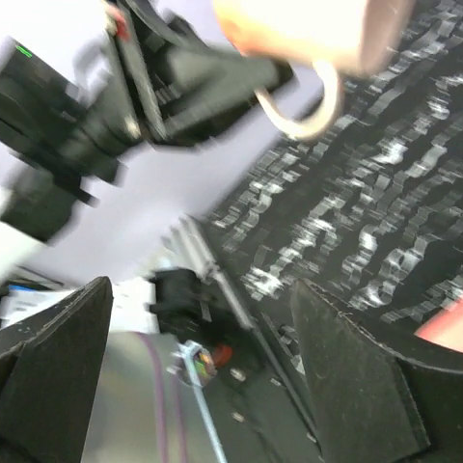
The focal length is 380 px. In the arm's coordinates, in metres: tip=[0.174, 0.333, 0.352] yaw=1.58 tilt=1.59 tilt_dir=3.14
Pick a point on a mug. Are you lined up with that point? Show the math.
Mug: at (340, 38)
Where the gripper would land, going straight down: (455, 438)
Error right in the picture ≈ 0.085 m, ignoring height (the point only appears left of the landing spot because of the viewpoint)
Error up in the picture ≈ 0.098 m
Picture right, in the arm's axes = (cos(yaw), sin(yaw)) = (cos(1.58), sin(1.58)) = (-0.009, 1.000)
Picture up, in the arm's axes = (-sin(yaw), cos(yaw)) = (-1.000, -0.009)
Move = error right · picture right + error up · picture up = 0.085 · (-0.009, 1.000) + 0.098 · (-1.000, -0.009) = (-0.099, 0.084) m
Goal = tip + move = (0.174, 0.333) + (-0.099, 0.084) = (0.075, 0.417) m
Length of the move = √((-0.099)² + 0.084²) = 0.130 m
Lined up (within 0.02 m)? 0.130 ≥ 0.02, so no
